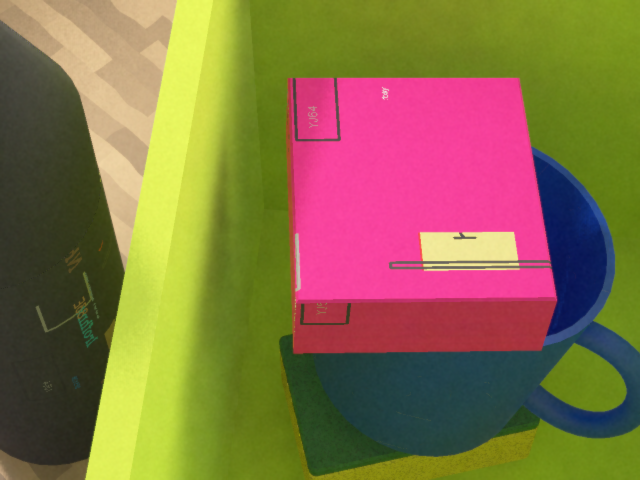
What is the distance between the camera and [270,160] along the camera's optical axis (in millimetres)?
608

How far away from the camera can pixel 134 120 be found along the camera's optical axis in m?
0.673

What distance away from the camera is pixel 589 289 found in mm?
495

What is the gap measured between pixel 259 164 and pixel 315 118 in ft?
0.499

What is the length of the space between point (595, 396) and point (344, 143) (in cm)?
20.5

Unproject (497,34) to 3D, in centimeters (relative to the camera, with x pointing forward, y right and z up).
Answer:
(52.2, 6.6, 7.6)

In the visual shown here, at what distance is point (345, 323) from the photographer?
16.65 inches

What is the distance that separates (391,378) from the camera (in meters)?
0.492

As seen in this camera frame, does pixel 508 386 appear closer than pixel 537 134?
Yes

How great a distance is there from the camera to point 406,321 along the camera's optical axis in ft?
1.389

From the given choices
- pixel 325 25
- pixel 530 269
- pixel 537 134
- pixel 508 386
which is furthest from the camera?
pixel 537 134

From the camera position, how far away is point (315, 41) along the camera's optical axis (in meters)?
0.535

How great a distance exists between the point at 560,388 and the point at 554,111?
0.395 ft

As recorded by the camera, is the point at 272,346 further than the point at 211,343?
Yes

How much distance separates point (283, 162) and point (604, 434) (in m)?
0.186

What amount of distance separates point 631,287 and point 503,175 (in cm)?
19.8

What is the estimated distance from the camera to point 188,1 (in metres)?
0.425

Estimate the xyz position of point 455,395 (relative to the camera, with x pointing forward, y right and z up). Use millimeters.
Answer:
(486, 47, -54)

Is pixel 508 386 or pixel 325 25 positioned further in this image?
pixel 325 25

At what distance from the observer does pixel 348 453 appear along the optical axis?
54.2cm

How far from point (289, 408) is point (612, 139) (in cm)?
17.2

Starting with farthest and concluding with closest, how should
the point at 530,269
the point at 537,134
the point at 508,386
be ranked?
the point at 537,134
the point at 508,386
the point at 530,269

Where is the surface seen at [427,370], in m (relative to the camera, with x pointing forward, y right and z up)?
(0.477, 0.036, -0.044)
